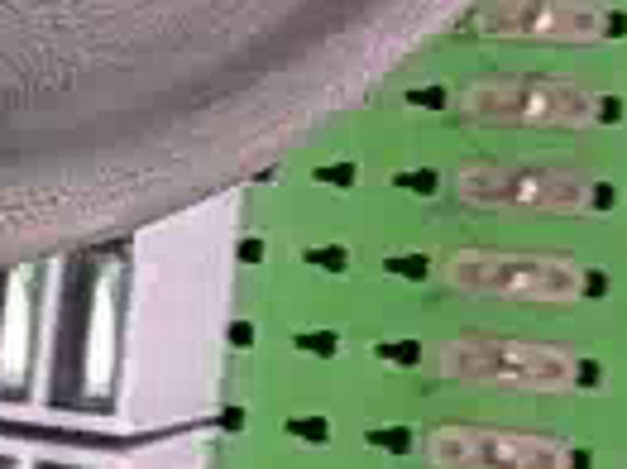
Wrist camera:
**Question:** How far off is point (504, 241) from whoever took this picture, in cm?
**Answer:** around 59.0 centimetres

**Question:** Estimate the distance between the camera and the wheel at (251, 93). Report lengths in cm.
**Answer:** around 14.1 centimetres

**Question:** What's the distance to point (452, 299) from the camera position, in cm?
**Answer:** around 59.2 centimetres

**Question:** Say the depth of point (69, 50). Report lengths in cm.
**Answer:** around 15.0 centimetres

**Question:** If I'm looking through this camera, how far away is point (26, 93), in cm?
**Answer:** around 14.8 centimetres

